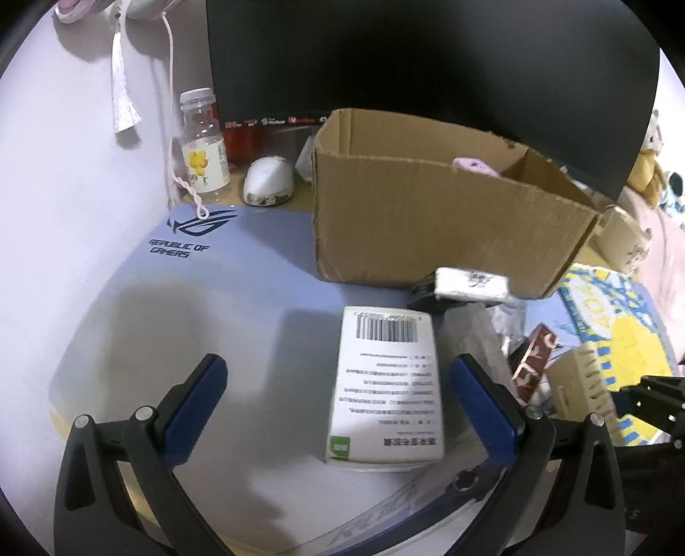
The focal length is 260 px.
[request] Check the photo: how much farther is pixel (179, 236) than pixel (133, 332)?
[reply] 3.4 in
[request] Which is nearer in depth, pixel (293, 137) or pixel (438, 104)?
[reply] pixel (438, 104)
[request] Tell me the distance from the camera to pixel (489, 93).
[reply] 7.6 in
